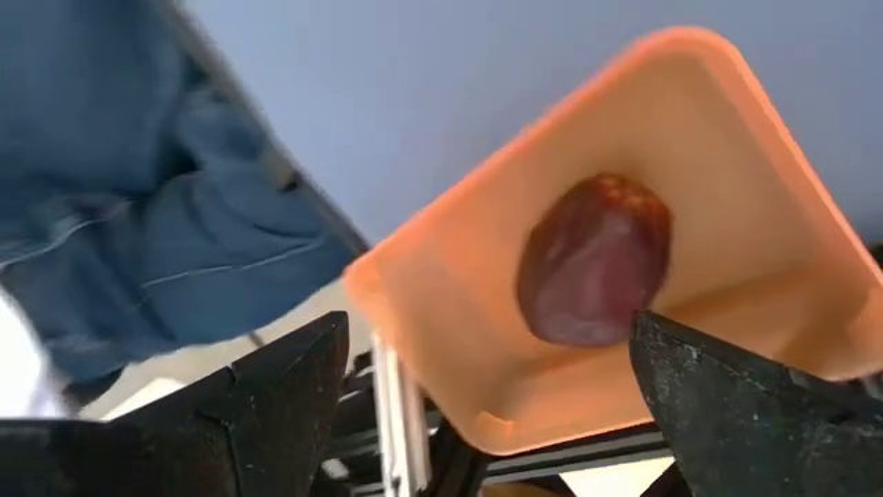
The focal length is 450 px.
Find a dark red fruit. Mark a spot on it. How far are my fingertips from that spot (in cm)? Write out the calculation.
Where the fingertips would meet: pixel (486, 327), depth ≈ 10.9 cm
Dark red fruit: pixel (596, 258), depth ≈ 17.7 cm
Forward = object depth − fingertip depth = 17.7 − 10.9 = 6.8 cm
Right of the fingertips ≈ 5.0 cm
Down from the fingertips ≈ -1.5 cm
Straight-line distance = √(forward² + right² + down²) = √(6.8² + 5.0² + (-1.5)²) = 8.6 cm
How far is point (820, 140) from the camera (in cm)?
16.9
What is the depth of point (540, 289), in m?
0.189
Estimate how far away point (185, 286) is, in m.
0.465
